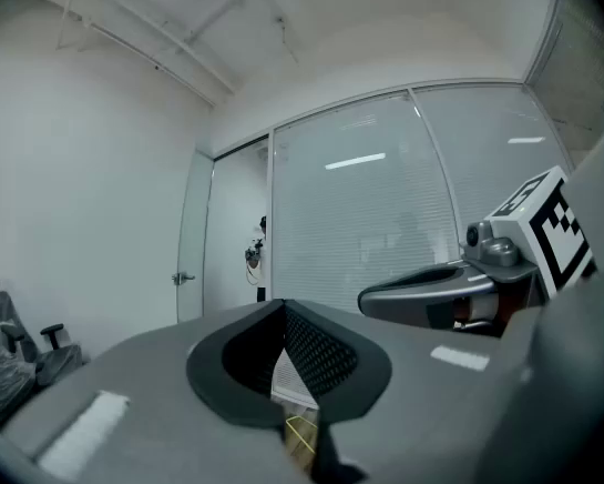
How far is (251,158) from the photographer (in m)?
1.39

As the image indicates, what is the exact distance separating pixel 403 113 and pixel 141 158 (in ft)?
7.47

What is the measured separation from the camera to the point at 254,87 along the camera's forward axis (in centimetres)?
144.4

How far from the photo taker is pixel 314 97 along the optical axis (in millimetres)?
1128

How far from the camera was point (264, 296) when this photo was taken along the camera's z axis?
122.0 cm

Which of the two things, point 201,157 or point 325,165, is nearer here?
point 325,165

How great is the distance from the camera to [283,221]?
3.849 ft

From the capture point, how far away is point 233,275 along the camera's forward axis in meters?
1.37

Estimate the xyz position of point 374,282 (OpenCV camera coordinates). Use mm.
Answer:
(405, 231, 916)

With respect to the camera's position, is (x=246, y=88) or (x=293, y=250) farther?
(x=246, y=88)

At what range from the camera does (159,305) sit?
127.1cm

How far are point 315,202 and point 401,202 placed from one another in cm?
52.8

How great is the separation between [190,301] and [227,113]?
2.21 metres

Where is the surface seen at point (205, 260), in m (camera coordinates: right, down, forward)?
(-0.974, 0.206, 1.539)

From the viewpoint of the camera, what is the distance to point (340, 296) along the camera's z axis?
3.236 ft

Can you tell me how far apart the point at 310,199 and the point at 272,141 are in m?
0.66

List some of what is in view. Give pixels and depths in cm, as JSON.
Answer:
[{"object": "door", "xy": [194, 241], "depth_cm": 154.0}]

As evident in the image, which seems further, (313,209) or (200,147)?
(200,147)
